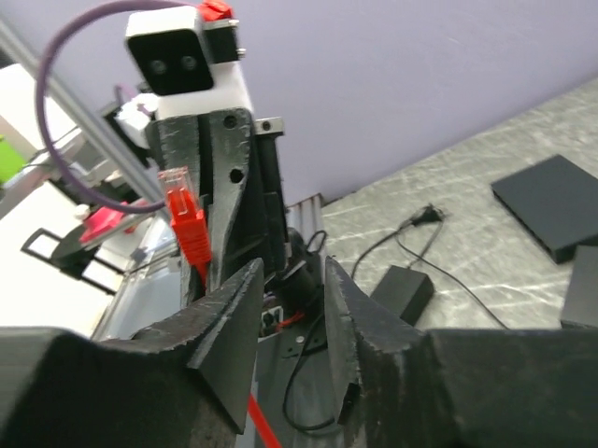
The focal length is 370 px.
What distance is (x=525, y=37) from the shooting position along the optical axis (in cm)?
64.4

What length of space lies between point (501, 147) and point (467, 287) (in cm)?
30.5

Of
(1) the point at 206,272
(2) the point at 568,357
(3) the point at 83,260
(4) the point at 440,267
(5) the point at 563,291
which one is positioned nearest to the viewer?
(2) the point at 568,357

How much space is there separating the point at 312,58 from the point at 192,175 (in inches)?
20.96

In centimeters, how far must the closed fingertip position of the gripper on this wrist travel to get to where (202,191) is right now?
8.1

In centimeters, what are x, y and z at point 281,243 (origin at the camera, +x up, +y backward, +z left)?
(-1.3, -23.1, 1.5)

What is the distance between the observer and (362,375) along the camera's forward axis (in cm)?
5.3

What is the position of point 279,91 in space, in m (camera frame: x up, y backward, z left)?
(0.244, -0.686, 0.049)

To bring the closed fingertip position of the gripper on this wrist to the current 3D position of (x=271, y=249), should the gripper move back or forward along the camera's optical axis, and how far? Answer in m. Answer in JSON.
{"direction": "forward", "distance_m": 0.076}

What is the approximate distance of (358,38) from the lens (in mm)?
638

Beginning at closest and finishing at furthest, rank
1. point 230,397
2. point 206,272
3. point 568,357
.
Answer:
point 568,357 → point 230,397 → point 206,272

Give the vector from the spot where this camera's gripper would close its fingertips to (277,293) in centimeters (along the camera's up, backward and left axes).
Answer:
(-8.4, -37.7, 3.5)

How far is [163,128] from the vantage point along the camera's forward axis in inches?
8.10

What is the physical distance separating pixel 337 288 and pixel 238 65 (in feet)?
0.60

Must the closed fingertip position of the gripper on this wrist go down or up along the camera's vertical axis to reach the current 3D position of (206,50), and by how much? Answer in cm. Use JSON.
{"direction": "up", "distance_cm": 11.8}

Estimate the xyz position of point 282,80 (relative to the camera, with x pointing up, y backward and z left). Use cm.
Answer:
(26.0, -67.4, 4.3)

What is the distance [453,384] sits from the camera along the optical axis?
31mm

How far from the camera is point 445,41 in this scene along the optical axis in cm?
64.4

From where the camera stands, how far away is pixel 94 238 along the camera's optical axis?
4.386 ft

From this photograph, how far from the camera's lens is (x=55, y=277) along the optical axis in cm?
247.9

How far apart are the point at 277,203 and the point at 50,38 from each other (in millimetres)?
636

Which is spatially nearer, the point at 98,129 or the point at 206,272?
the point at 206,272

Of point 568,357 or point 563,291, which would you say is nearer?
point 568,357

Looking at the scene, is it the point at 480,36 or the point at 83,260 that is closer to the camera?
the point at 480,36

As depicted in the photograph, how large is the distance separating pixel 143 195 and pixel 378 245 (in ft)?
1.59

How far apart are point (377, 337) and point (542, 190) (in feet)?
1.66

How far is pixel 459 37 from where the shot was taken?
641 mm
